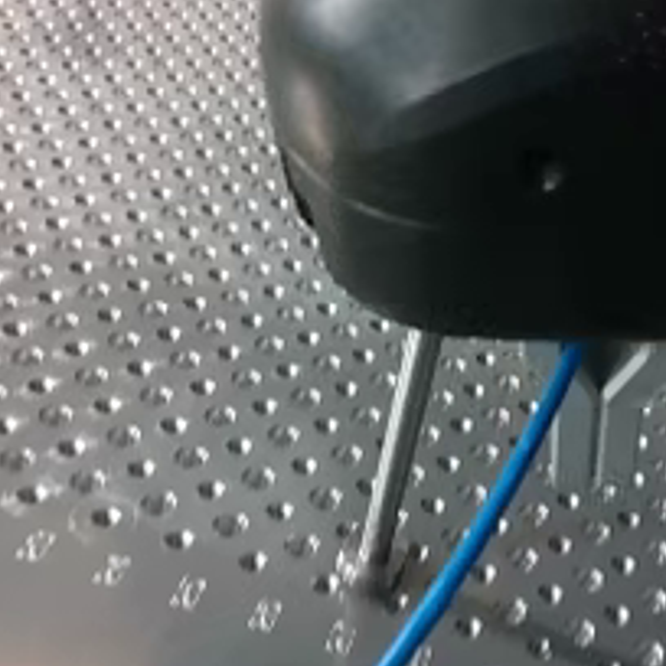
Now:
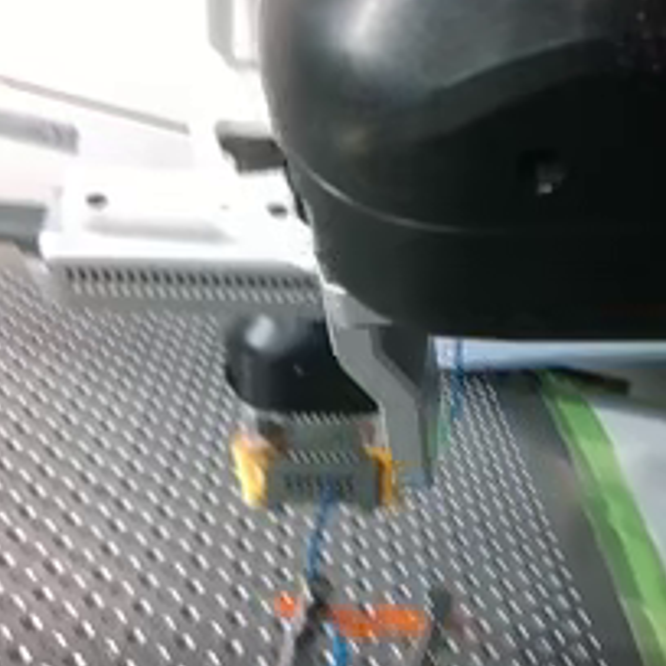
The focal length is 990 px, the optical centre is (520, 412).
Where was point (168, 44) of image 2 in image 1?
out of view
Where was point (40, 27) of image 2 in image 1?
out of view
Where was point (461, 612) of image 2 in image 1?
out of view
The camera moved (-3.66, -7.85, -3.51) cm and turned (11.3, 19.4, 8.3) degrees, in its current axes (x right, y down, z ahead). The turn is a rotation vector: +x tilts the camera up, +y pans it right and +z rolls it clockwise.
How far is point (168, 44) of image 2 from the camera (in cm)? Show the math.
In image 1: out of view, so can't triangulate
Estimated depth ≈ 108.3 cm
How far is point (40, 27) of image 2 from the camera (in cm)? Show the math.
In image 1: out of view, so can't triangulate
Estimated depth ≈ 104.8 cm
